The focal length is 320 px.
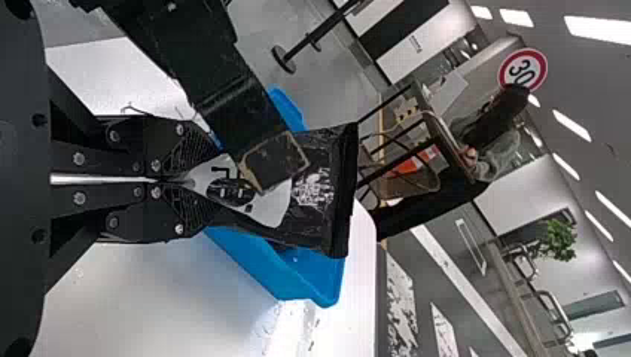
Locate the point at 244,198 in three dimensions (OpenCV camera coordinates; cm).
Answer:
(-3.3, 0.9, 14.0)

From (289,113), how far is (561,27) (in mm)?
4408

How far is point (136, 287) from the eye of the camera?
0.28 metres

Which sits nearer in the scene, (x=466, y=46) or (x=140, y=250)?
(x=140, y=250)

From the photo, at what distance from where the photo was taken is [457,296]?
3664 mm

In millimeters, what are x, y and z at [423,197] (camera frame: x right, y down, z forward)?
(694, 134, 2172)

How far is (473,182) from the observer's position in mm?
1811

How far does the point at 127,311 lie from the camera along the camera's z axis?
26.7 centimetres

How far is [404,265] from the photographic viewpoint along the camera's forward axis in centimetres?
291.2

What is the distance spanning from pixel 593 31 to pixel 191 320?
14.404 ft

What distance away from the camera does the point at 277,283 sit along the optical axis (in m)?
0.38

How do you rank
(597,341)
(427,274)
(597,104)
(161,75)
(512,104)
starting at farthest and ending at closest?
(597,341)
(597,104)
(427,274)
(512,104)
(161,75)

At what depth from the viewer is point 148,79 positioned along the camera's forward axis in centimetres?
42.7

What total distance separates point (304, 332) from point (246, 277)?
0.11m

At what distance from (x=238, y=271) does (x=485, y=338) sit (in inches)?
163.06

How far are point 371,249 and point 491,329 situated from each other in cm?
420.0

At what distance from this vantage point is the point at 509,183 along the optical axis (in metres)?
5.58

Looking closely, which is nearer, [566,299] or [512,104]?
[512,104]

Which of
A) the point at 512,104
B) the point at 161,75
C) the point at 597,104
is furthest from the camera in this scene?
the point at 597,104

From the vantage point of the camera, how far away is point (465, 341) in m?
3.08

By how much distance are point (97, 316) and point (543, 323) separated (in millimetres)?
6814

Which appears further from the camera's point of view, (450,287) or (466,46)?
(466,46)

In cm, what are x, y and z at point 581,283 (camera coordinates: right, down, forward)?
(430.3, 175.3, 528.1)
